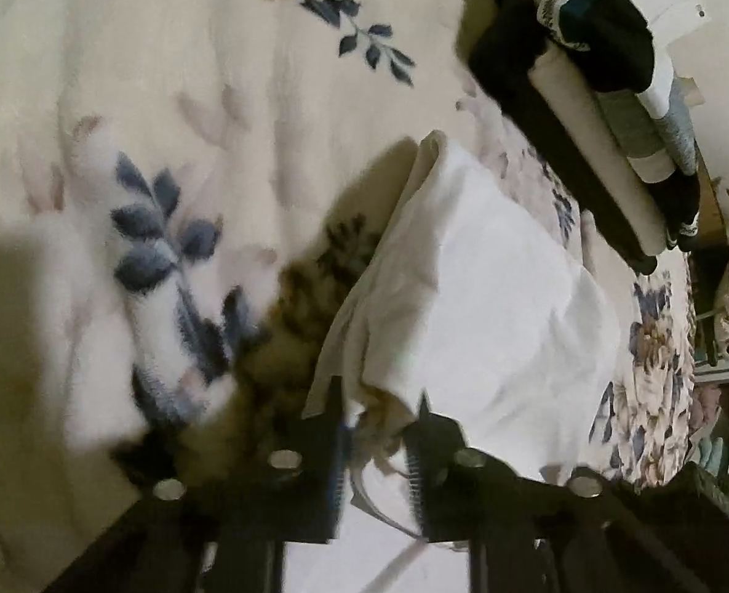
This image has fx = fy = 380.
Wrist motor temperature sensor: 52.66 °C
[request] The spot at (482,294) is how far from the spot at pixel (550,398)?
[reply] about 7.7cm
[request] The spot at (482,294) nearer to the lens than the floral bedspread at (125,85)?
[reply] nope
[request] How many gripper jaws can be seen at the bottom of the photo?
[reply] There are two gripper jaws.
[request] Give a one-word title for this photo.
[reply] Laundry
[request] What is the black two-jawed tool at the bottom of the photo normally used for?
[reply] gripping and holding things
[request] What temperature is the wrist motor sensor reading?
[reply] 52.66 °C
